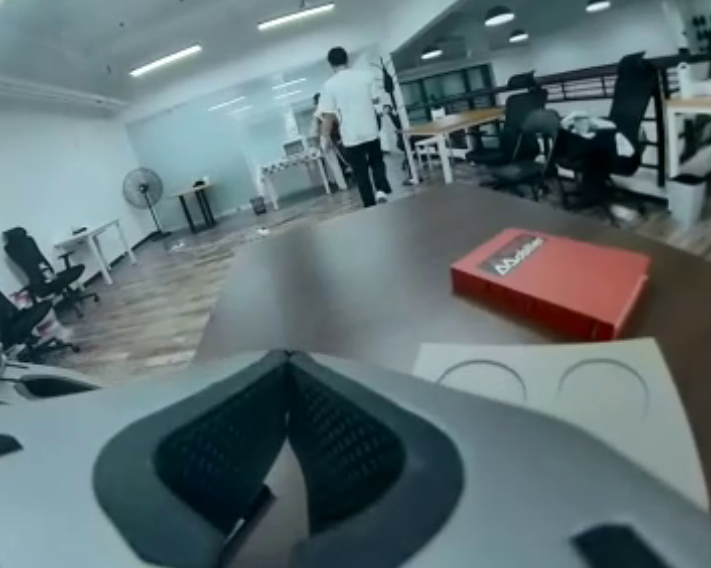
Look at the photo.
distance camera the spot at (146, 25)
(in meters) -> Around 2.6 meters.
Has the spot at (204, 184) got more than 2.4 meters of space between it and the camera? -> Yes.
Let me check the distance from the spot at (204, 184) to the spot at (146, 25). (in meters) -> Around 2.7 meters.
Give the 3D distance separating the spot at (99, 47) and the spot at (504, 182). (in meters) -> Around 5.6 meters.
What's the depth of the spot at (99, 47) in this frame? (in meters) -> Around 2.6 meters.
How much further from the camera does the spot at (359, 133) appear to be than the spot at (504, 182)? (in meters) -> Around 0.3 meters.
Depth to the spot at (59, 170), please. (in meters) -> Around 2.5 meters.
